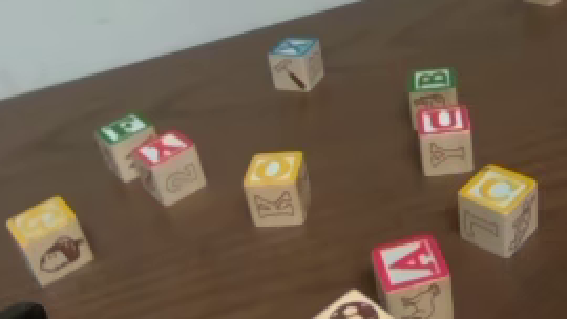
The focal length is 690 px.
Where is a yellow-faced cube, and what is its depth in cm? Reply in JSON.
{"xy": [45, 227], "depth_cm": 35.9}
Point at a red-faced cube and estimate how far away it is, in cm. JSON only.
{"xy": [164, 156], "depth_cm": 40.6}
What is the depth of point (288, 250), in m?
0.366
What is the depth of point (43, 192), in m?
0.443
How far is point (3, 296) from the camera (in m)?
0.362
